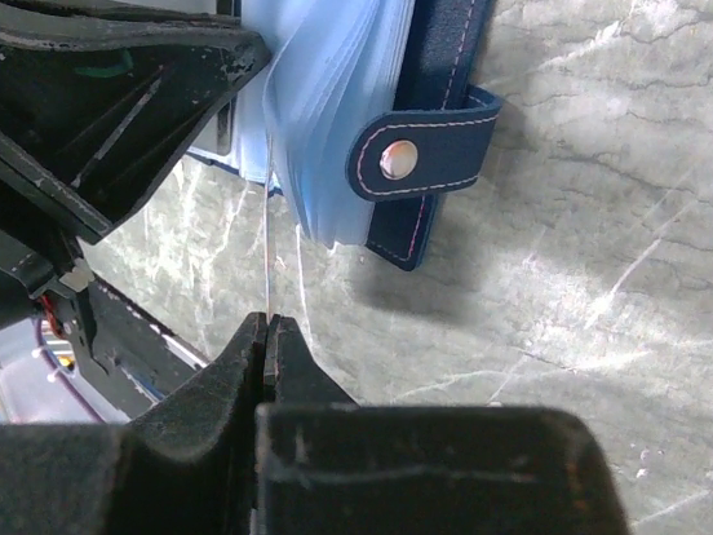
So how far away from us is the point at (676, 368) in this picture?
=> 15.0 cm.
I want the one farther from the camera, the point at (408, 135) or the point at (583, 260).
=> The point at (583, 260).
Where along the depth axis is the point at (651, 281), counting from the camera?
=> 14.5 cm.
